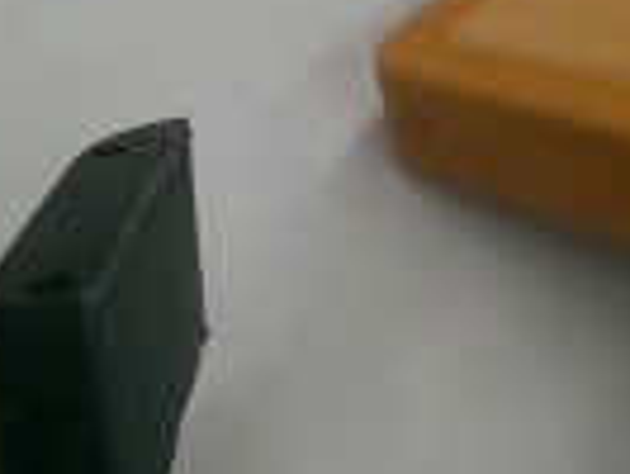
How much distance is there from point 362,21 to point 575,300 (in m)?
0.06

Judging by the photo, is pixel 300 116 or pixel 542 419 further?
pixel 300 116

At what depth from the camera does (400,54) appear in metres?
0.17

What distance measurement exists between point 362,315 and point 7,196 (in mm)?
55

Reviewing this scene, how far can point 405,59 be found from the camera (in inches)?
6.47

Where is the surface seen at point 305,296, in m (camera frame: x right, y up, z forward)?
(-0.001, -0.009, 0.154)

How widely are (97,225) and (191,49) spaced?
0.306 ft

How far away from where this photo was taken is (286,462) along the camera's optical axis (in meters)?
0.14

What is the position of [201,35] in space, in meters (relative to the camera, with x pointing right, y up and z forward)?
(-0.019, 0.034, 0.175)

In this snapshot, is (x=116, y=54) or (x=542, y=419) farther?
(x=116, y=54)

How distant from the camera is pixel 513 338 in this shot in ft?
0.51

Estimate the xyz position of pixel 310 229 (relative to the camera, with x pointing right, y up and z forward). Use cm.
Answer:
(0.0, 0.1, 16.0)

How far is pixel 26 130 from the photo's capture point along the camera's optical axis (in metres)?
0.16

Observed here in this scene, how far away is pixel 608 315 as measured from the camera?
161 mm

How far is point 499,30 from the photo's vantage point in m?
0.17

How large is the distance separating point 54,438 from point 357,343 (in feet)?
0.26

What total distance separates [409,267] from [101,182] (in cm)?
7.5

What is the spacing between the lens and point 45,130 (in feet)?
0.53

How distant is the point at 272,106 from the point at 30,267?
0.10 metres

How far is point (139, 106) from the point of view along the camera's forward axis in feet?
0.55
